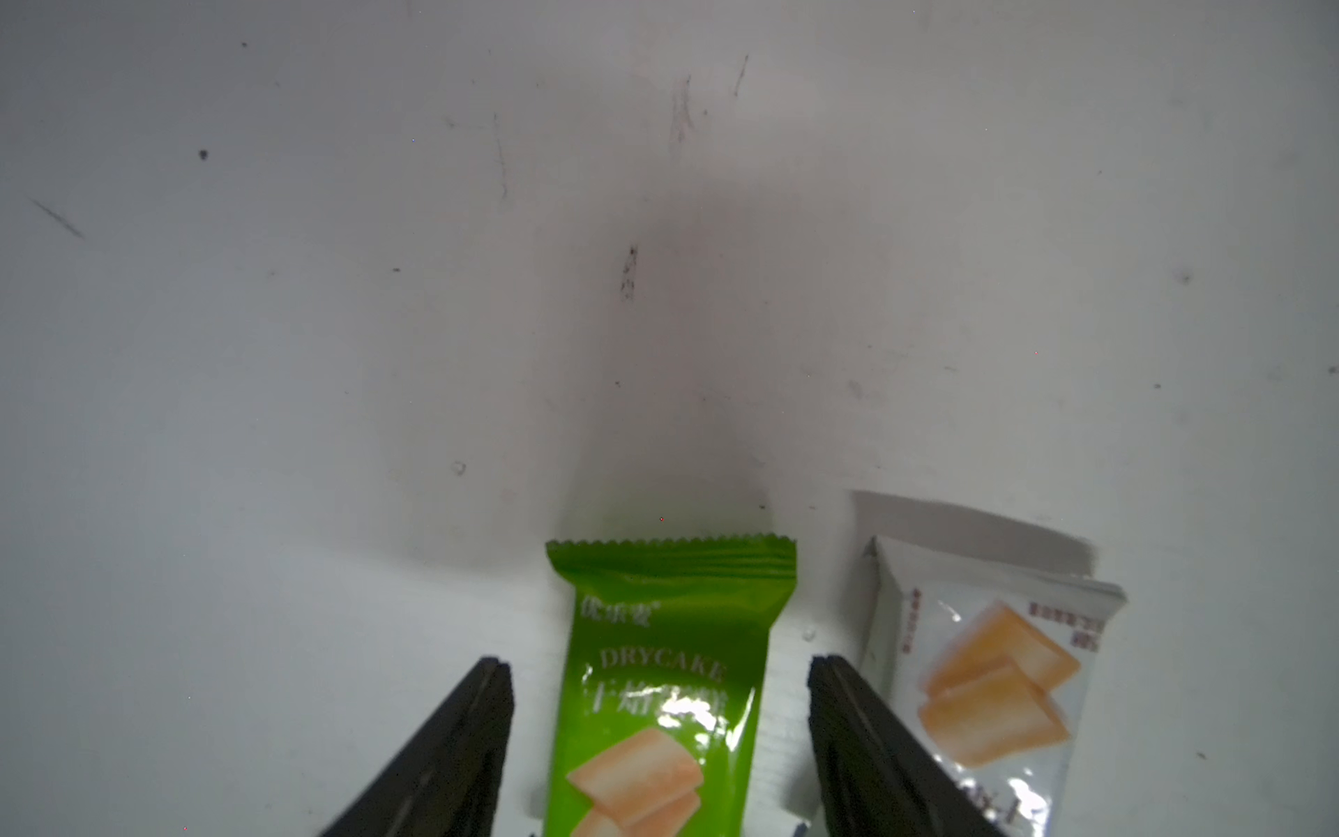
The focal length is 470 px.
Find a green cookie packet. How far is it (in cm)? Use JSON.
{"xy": [681, 605], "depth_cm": 10.2}
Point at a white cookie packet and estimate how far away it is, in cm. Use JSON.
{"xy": [983, 646], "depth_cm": 9.7}
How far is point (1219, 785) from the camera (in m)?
0.109
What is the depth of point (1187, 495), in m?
0.105
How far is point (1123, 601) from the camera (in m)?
0.099
